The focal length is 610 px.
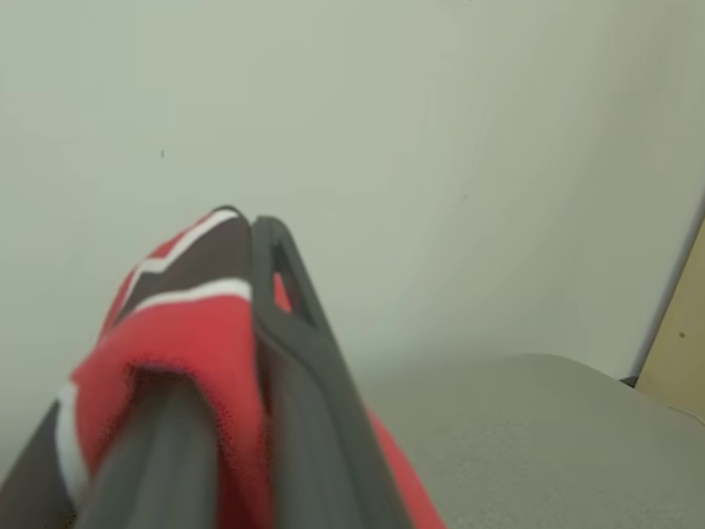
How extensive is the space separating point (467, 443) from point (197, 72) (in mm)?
519

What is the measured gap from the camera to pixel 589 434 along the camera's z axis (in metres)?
0.84

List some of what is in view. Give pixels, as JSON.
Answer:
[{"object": "clothing", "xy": [167, 348]}]

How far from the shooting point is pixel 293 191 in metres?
0.77

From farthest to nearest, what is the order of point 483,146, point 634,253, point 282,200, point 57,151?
point 634,253 → point 483,146 → point 282,200 → point 57,151

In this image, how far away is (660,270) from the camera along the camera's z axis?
4.071 ft

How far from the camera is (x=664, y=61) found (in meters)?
1.09

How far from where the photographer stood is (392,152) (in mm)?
833

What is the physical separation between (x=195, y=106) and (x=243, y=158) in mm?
87

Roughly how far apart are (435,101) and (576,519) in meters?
0.51

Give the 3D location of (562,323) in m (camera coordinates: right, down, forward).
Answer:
(0.376, 0.109, 1.232)

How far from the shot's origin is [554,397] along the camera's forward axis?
0.91 meters

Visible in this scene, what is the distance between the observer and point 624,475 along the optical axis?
767 millimetres

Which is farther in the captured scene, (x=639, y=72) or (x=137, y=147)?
(x=639, y=72)

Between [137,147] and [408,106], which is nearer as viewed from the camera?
[137,147]

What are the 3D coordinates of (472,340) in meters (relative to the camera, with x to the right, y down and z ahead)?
(0.196, 0.128, 1.097)

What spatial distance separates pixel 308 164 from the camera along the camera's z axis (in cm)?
76.9

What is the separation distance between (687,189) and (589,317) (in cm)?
27.4
